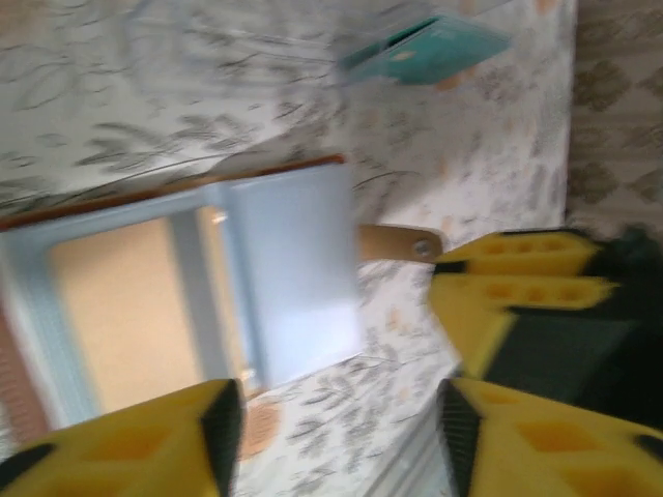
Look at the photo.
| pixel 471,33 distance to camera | 7 inches |
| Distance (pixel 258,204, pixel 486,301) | 4 inches |
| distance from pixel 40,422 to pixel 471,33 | 9 inches |
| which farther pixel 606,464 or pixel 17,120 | Pixel 17,120 |
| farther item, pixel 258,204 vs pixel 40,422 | Pixel 258,204 |
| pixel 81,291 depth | 5 inches |
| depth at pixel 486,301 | 6 inches |
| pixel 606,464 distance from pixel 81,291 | 5 inches |
